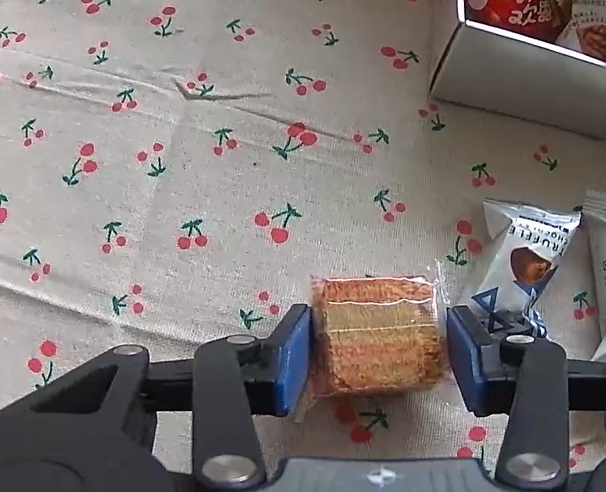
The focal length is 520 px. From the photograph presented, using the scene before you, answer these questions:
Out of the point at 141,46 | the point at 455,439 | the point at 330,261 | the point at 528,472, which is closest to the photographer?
the point at 528,472

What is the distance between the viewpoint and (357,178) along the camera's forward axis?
196 millimetres

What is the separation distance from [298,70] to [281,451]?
15.1 centimetres

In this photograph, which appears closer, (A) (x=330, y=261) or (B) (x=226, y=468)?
(B) (x=226, y=468)

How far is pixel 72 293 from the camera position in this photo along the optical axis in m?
0.171

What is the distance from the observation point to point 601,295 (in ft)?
0.569

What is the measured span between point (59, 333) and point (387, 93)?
0.529 ft

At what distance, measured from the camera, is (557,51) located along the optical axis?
16.7 cm

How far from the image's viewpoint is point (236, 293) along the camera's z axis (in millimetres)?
177

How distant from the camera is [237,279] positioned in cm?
17.9

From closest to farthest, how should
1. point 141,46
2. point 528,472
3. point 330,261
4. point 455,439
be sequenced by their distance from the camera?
point 528,472 < point 455,439 < point 330,261 < point 141,46

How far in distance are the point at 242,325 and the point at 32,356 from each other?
7.7cm

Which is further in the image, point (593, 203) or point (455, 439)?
point (593, 203)

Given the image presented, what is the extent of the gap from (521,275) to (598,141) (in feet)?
0.314

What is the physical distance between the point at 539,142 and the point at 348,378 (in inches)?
5.63

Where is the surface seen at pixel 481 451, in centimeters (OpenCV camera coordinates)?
(5.9, 7.2, 16.1)

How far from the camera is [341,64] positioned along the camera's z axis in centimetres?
21.5

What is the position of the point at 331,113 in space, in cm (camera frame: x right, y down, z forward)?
(1.1, -5.4, 20.6)

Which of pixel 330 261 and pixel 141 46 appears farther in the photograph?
pixel 141 46

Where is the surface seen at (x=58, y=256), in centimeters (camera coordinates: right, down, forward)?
(-9.1, 0.5, 17.6)

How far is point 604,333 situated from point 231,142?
0.532 ft

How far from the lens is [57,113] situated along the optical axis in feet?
0.644

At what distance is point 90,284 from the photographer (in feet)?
0.567
